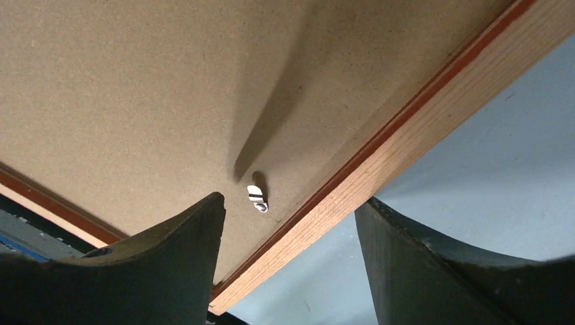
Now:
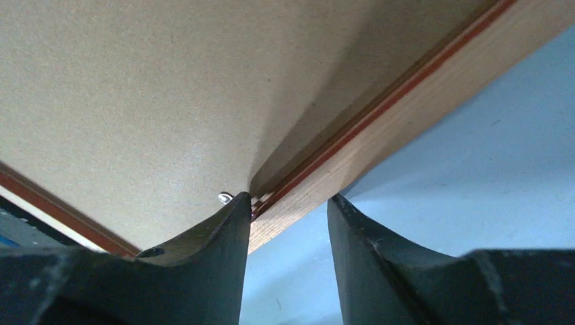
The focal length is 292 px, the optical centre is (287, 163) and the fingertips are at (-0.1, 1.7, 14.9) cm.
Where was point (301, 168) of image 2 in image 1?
[336, 171]
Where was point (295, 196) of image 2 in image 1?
[334, 199]
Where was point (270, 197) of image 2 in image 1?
[308, 201]
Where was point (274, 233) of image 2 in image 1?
[314, 238]
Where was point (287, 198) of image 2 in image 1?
[325, 202]
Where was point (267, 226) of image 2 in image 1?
[306, 232]
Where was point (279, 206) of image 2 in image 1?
[317, 210]
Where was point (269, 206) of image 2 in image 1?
[308, 211]
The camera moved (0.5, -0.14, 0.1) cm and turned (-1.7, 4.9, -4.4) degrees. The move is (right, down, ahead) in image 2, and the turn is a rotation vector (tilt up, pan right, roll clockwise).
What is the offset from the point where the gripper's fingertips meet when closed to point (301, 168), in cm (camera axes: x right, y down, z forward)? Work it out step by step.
Same point in image 1: (336, 171)
Lens distortion: small
With the camera's turn undone = (336, 171) rotated by (1.7, -4.9, 4.4) degrees = (310, 165)
Disparity in x = 310 - 301 = 9 px, too small to triangulate
Depth by eye: about 13.8 cm
Right of the camera = (x - centre x) * depth / focal length = (301 - 287) * 13.8 / 292 = 0.7 cm
Down from the camera = (y - centre y) * depth / focal length = (168 - 163) * 13.8 / 292 = 0.2 cm
From the fingertips = (right, down, depth) - fingertips = (0.7, 0.2, 13.8) - (-0.1, 1.7, 14.9) = (0.8, -1.5, -1.1) cm
Between the fingers? no
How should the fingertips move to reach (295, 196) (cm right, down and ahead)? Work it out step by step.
Same point in image 1: (334, 199)
Lens distortion: small
With the camera's turn undone = (334, 199) rotated by (1.7, -4.9, 4.4) degrees = (306, 192)
Disparity in x = 306 - 295 = 11 px
Pixels from centre = 306 - 287 = 19 px
Depth = (focal length * move right - pixels from centre * move ahead) / disparity = (292 * 0.5 - 19 * 0.1) / 11 = (146 - 1.9) / 11 = 144.1 / 11 = 13.1 cm
Right of the camera = (x - centre x) * depth / focal length = (295 - 287) * 13.1 / 292 = 0.4 cm
Down from the camera = (y - centre y) * depth / focal length = (196 - 163) * 13.1 / 292 = 1.5 cm
From the fingertips = (right, down, depth) - fingertips = (0.4, 1.5, 13.1) - (-0.1, 1.7, 14.9) = (0.5, -0.2, -1.8) cm
Between the fingers? maybe
